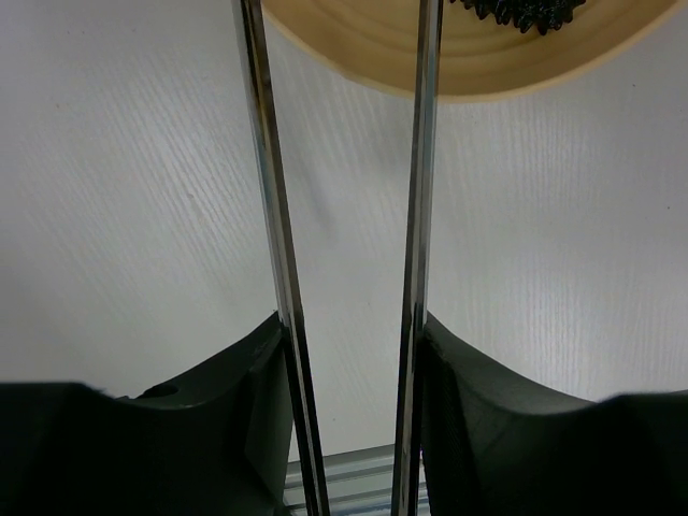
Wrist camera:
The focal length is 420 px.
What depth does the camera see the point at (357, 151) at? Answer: That's 19.2 centimetres.
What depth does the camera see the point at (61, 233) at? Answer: That's 21.4 centimetres.
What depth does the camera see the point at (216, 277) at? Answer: That's 22.8 centimetres.
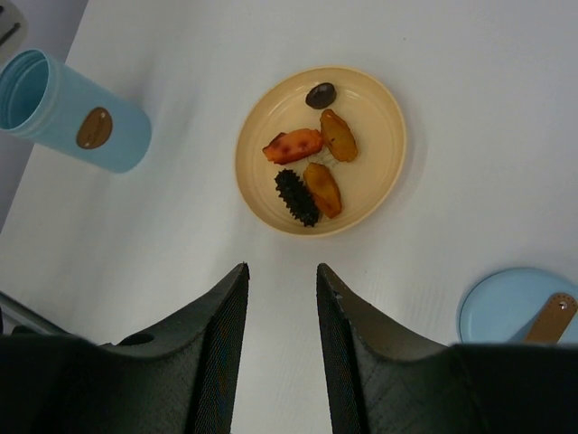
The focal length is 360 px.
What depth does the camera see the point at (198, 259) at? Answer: That's 44.9 centimetres.
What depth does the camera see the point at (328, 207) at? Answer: That's 37.7 centimetres.
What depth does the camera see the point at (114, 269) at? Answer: That's 50.1 centimetres.
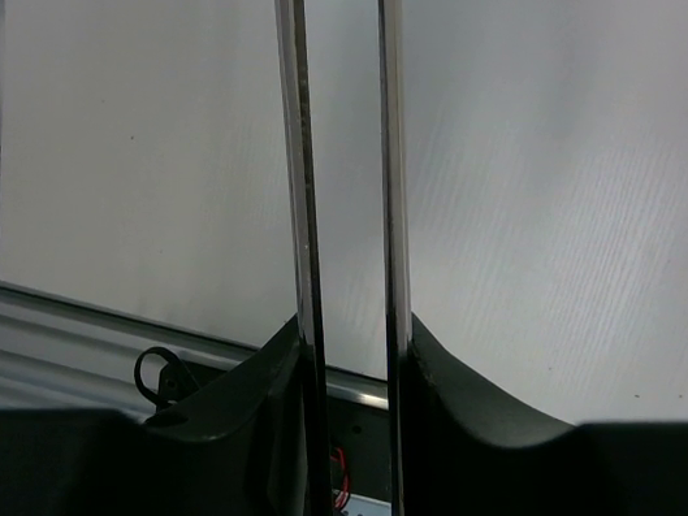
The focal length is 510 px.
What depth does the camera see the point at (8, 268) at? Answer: That's 38.2 centimetres.
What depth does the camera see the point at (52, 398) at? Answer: That's 40.2 centimetres.
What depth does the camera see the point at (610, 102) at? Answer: That's 29.7 centimetres.
